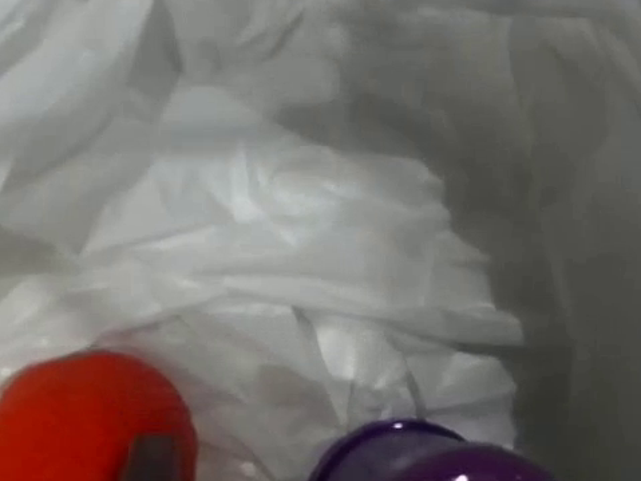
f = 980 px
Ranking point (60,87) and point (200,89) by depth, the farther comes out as point (200,89).
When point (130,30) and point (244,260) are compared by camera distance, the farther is point (244,260).
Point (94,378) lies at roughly 18.6 cm from the camera.
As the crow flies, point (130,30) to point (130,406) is 6.9 cm.
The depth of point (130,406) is 18.3 cm.
